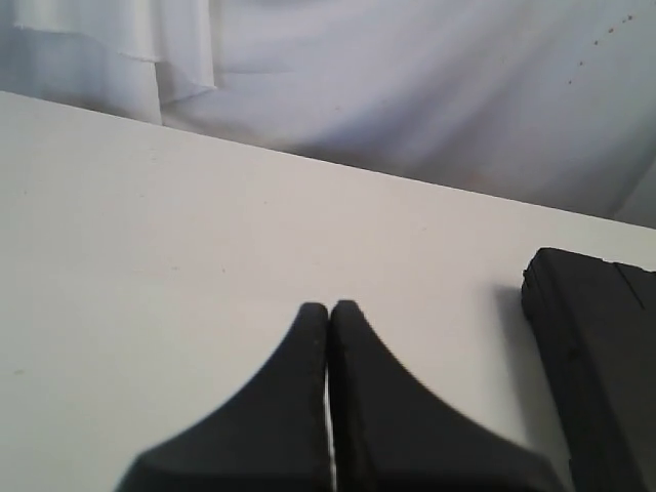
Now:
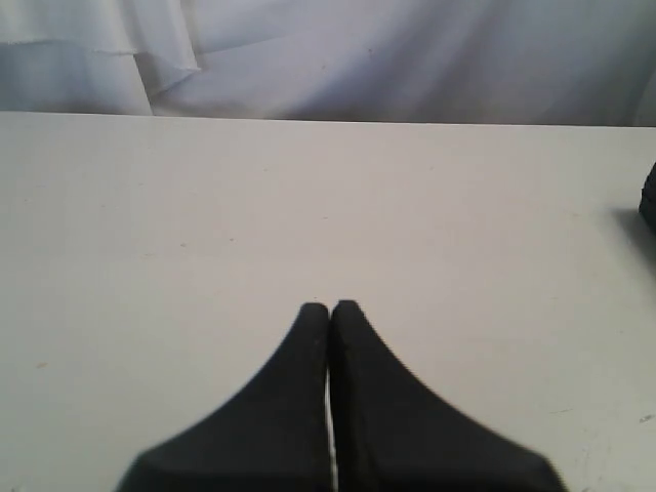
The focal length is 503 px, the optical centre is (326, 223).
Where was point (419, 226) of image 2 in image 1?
[408, 286]
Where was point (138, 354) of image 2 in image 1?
[118, 375]
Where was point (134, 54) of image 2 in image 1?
[155, 63]
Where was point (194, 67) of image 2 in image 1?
[211, 85]
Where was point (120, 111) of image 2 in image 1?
[130, 115]
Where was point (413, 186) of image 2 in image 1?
[407, 244]
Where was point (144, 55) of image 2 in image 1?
[164, 65]
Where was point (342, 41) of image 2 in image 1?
[359, 88]
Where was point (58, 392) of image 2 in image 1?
[33, 403]
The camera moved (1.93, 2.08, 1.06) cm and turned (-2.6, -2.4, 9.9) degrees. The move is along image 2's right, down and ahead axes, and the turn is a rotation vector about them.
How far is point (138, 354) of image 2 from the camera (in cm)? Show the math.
In image 1: (118, 375)
Lens distortion: small
Without the rotation = (118, 375) rotated by (2.6, 2.4, -9.9) degrees = (171, 379)
Parallax in x = 171 - 138 = 33 px
Pixels from centre = 171 - 326 = -155 px
Depth = (focal length × move right - pixels from centre × move ahead) / parallax = (503 × 1.93 - (-155) × 1.06) / 33 = (970.79 - (-164.3)) / 33 = 1135.09 / 33 = 34.4 cm
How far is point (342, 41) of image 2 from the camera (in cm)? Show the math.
In image 1: (359, 88)
Lens distortion: small
Without the rotation = (359, 88) rotated by (2.6, 2.4, -9.9) degrees = (355, 57)
Parallax in y = 57 - 41 = 16 px
Pixels from centre = 57 - 223 = -166 px
Depth = (focal length × move down - pixels from centre × move ahead) / parallax = (503 × 2.08 - (-166) × 1.06) / 16 = (1046.24 - (-175.96)) / 16 = 1222.2 / 16 = 76.4 cm
